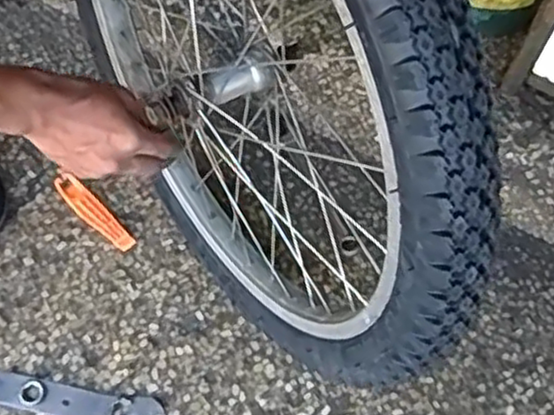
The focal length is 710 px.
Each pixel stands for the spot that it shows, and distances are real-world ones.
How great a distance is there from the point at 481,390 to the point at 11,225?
1.658ft

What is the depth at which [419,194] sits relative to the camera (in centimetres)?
34.5

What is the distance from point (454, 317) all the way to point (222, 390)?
335 millimetres

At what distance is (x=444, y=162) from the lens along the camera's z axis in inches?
13.01

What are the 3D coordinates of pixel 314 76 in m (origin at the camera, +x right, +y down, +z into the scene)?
(0.039, -0.138, 0.752)

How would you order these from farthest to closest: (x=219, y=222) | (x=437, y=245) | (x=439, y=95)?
1. (x=219, y=222)
2. (x=437, y=245)
3. (x=439, y=95)

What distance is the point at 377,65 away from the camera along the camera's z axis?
0.328 m

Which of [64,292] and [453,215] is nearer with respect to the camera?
[453,215]

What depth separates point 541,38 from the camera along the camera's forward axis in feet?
2.122

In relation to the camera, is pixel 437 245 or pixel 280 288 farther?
pixel 280 288

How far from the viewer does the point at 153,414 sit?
0.656m

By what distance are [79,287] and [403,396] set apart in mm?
337

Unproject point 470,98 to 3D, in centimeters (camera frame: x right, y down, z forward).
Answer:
(8.7, -4.9, 32.0)

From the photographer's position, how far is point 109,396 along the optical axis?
66.1cm

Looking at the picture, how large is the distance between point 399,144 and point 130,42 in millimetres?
414

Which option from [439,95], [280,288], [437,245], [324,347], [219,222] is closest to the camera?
[439,95]

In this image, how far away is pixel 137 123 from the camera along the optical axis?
23.82 inches

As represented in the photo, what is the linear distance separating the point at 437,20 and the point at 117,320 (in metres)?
0.491

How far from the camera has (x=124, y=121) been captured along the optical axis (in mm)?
595

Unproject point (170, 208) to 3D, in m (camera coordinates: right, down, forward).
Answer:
(-0.109, 0.001, 0.731)

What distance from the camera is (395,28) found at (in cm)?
31.1

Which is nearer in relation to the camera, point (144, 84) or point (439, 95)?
point (439, 95)

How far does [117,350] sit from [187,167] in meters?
0.191
